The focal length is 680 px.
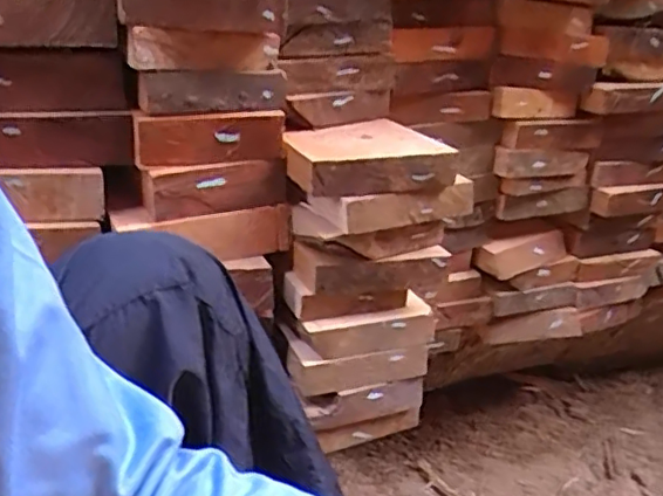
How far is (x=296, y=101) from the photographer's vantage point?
617 mm

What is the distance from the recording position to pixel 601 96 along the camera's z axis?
743 millimetres

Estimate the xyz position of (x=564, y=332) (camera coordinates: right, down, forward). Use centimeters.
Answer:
(28.8, 10.5, 84.6)

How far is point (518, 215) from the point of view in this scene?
78.0 cm

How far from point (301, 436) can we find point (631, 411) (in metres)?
0.778

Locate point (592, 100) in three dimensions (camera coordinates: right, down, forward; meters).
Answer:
(0.286, -0.163, 0.749)

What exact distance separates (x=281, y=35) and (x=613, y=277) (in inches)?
21.31

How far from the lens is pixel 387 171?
1.824 feet

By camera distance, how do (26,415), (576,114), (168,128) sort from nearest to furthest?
(26,415)
(168,128)
(576,114)

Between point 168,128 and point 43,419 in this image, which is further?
point 168,128

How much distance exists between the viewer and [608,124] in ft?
2.510

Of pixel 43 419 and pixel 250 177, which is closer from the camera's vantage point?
pixel 43 419

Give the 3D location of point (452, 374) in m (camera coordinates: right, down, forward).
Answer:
(0.167, 0.175, 0.942)

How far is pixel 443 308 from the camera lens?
30.77 inches

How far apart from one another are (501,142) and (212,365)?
469mm

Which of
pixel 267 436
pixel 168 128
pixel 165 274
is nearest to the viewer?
pixel 165 274

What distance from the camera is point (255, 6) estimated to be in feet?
1.720

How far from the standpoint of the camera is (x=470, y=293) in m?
0.792

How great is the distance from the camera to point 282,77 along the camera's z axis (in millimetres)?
582

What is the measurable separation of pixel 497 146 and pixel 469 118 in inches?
1.74

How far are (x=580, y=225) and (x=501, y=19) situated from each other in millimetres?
283

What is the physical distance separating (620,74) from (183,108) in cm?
53.4

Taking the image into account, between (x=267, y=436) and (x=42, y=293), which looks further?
(x=267, y=436)
